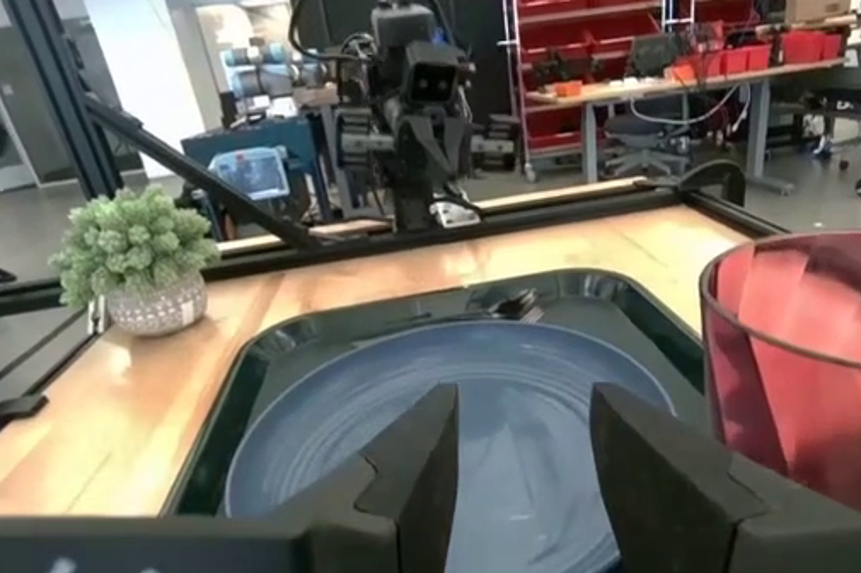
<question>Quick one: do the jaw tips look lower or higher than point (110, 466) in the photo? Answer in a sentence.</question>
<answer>In the photo, the jaw tips appear higher than point (110, 466).</answer>
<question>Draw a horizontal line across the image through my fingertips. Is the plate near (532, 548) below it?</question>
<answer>Yes.</answer>
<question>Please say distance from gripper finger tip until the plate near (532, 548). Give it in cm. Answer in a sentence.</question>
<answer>The plate near (532, 548) sits 16.4 centimetres from the gripper's fingertips.</answer>
